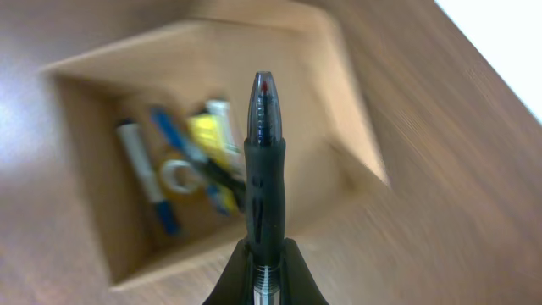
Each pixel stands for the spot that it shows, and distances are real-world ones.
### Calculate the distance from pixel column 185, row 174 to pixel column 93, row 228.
roughly 11.3 cm

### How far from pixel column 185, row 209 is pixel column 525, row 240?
Best guess: 41.3 cm.

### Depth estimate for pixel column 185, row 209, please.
Roughly 31.8 cm.

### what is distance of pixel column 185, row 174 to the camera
I'd say 32.1 cm.

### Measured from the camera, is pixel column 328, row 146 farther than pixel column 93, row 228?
Yes.

